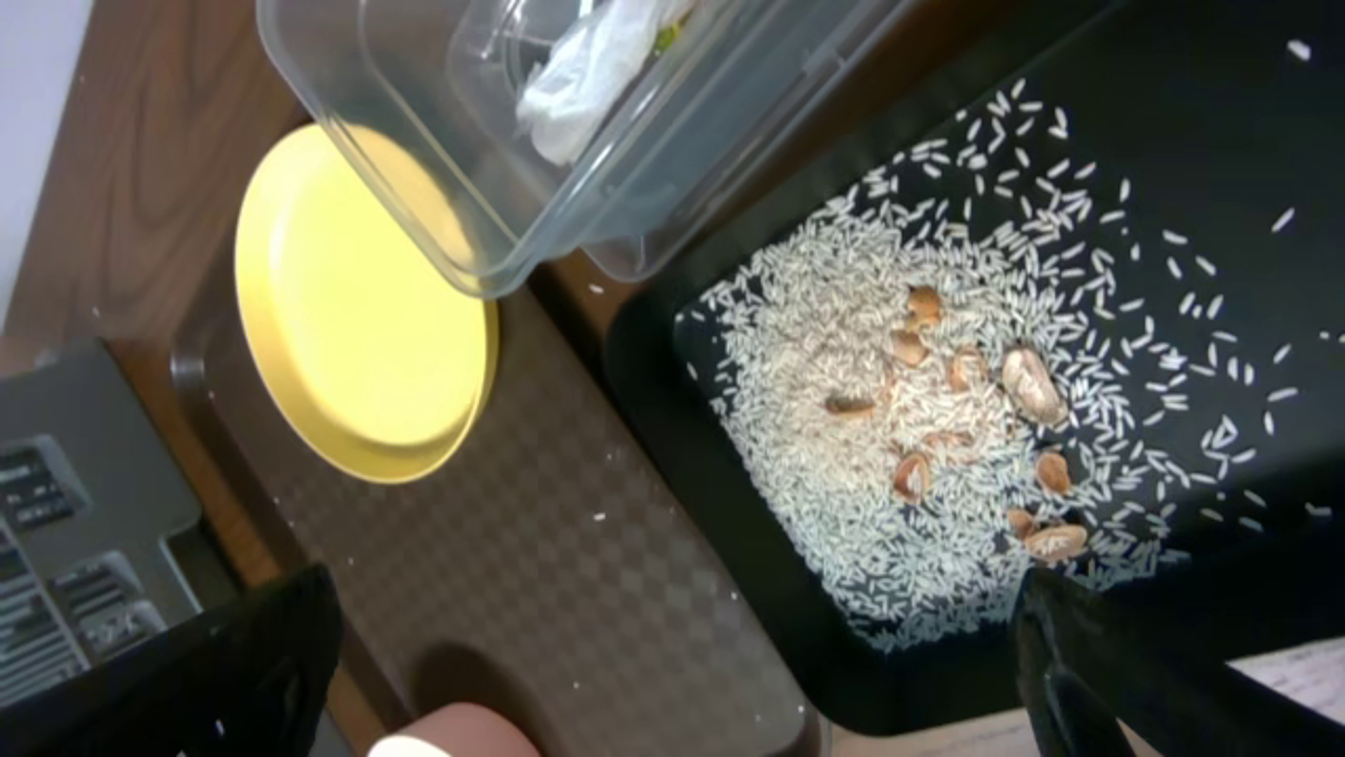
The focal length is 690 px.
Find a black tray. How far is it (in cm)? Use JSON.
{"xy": [1169, 55], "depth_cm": 19.4}
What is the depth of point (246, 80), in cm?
37.7
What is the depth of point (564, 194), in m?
0.186
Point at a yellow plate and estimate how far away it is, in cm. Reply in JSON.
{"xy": [370, 339], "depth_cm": 37.3}
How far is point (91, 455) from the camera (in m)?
0.478
